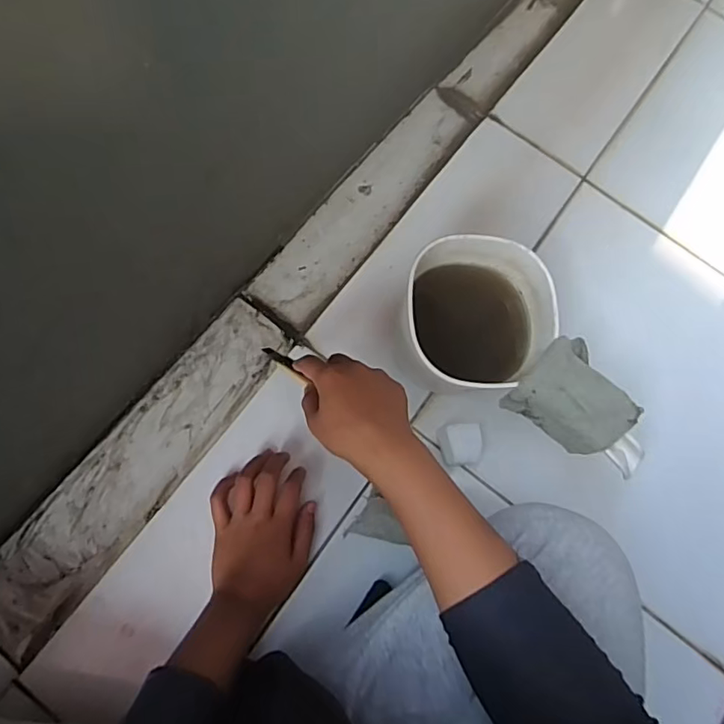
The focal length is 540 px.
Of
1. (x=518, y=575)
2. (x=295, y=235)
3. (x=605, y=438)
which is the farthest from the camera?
(x=295, y=235)

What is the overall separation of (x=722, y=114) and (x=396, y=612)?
785 millimetres

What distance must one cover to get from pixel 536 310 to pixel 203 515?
0.39 metres

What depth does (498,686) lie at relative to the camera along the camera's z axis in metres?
0.36

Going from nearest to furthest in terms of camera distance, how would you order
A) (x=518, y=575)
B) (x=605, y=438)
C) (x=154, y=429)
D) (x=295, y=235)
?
1. (x=518, y=575)
2. (x=605, y=438)
3. (x=154, y=429)
4. (x=295, y=235)

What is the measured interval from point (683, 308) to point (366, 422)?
472mm

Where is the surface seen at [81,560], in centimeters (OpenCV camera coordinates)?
(-26.9, 18.8, 50.9)

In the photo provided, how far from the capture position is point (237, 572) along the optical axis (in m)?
0.48

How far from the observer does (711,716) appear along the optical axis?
0.56 meters

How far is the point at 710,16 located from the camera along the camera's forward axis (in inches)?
31.48

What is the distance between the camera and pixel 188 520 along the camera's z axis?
1.725ft

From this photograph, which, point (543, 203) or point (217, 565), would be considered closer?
point (217, 565)

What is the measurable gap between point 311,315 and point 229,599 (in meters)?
0.29

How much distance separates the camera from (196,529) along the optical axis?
525 mm

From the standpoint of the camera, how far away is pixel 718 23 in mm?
784

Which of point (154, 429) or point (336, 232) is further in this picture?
point (336, 232)

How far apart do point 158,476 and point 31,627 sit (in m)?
0.17

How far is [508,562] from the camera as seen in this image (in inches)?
15.03

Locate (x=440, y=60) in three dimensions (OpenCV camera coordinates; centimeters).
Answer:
(10.6, -42.0, 72.8)

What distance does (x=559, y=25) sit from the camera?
762 millimetres

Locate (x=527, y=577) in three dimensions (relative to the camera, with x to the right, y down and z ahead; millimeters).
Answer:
(107, 140, 378)

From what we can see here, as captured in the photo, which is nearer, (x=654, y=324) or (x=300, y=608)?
(x=300, y=608)

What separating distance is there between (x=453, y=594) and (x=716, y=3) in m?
0.95
